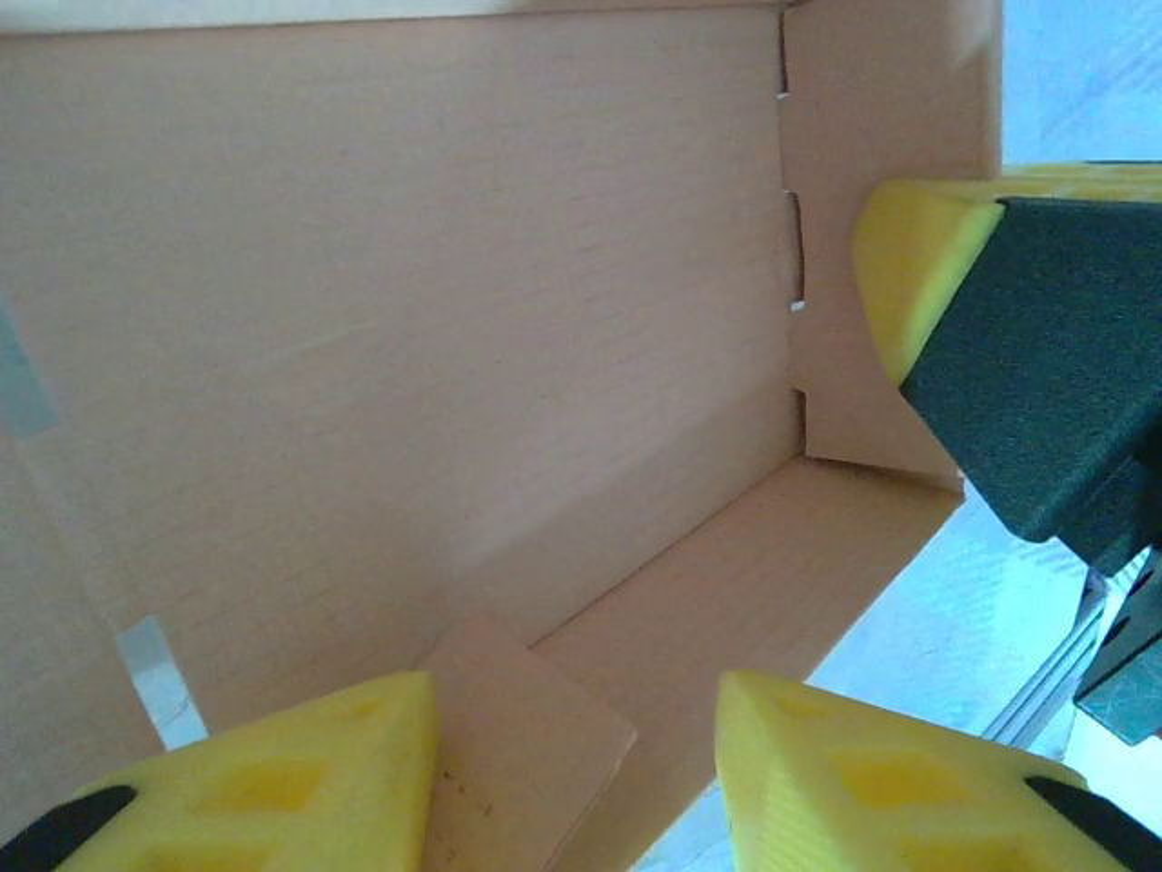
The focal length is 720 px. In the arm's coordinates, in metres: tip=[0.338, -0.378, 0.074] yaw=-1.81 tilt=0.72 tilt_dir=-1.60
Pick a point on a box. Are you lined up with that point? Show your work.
Box: at (409, 326)
Where the gripper would land if lowered straight down: (539, 680)
Offset right in the picture ~ -0.001 m
Offset up in the picture ~ 0.046 m
Picture right, in the arm's axes = (cos(yaw), sin(yaw)) = (cos(-1.81), sin(-1.81)) = (-0.237, -0.972)
Picture up, in the arm's axes = (-sin(yaw), cos(yaw)) = (0.972, -0.237)
Move = offset right * picture right + offset up * picture up = -0.001 * (-0.237, -0.972) + 0.046 * (0.972, -0.237) = (0.045, -0.010) m
Goal = tip + move = (0.338, -0.378) + (0.045, -0.010) = (0.383, -0.388) m
Length of the move = sqrt(0.045**2 + (-0.010)**2) = 0.046 m
Lined up (within 0.02 m)? 0.046 >= 0.02, so no
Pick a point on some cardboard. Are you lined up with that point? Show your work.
Cardboard: at (514, 716)
Where the gripper would land if lowered straight down: (539, 680)
Offset right in the picture ~ -0.003 m
Offset up in the picture ~ -0.005 m
Picture right, in the arm's axes = (cos(yaw), sin(yaw)) = (cos(-1.81), sin(-1.81)) = (-0.237, -0.972)
Picture up, in the arm's axes = (-sin(yaw), cos(yaw)) = (0.972, -0.237)
Move = offset right * picture right + offset up * picture up = -0.003 * (-0.237, -0.972) + (-0.005) * (0.972, -0.237) = (-0.004, 0.004) m
Goal = tip + move = (0.338, -0.378) + (-0.004, 0.004) = (0.334, -0.374) m
Length of the move = sqrt((-0.004)**2 + 0.004**2) = 0.006 m
Lined up (within 0.02 m)? 0.006 < 0.02, so yes
